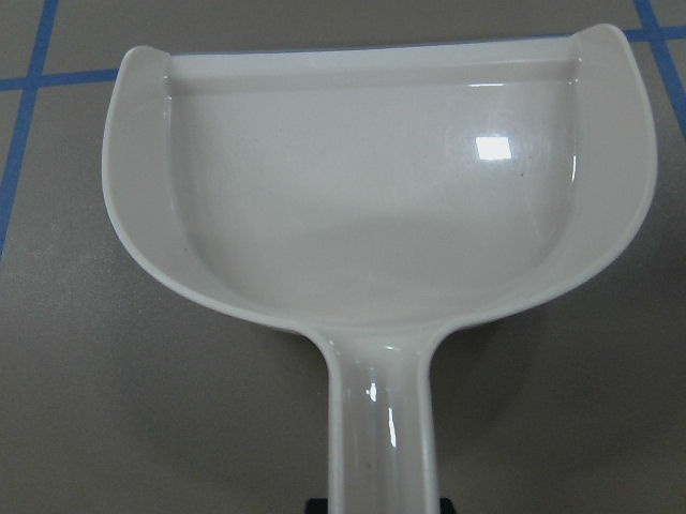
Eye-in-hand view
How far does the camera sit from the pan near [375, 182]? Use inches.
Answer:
9.8 inches
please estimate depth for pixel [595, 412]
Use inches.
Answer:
8.8 inches
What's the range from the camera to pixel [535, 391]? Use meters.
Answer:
0.228 meters
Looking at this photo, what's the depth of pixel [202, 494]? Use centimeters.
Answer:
22.2 centimeters
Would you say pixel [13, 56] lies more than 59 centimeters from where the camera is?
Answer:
no
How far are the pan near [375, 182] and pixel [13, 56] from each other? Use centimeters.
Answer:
26.8 centimeters
